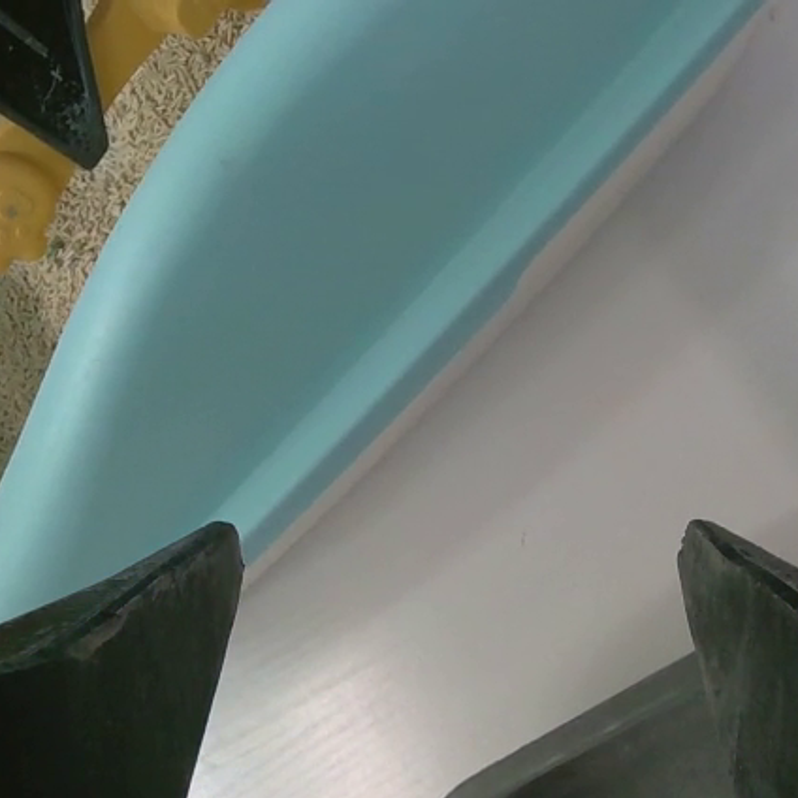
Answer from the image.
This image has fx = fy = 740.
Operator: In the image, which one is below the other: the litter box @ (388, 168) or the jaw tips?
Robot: The jaw tips.
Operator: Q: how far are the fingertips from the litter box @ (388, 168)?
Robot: Roughly 81mm.
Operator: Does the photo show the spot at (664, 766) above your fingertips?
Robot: No.
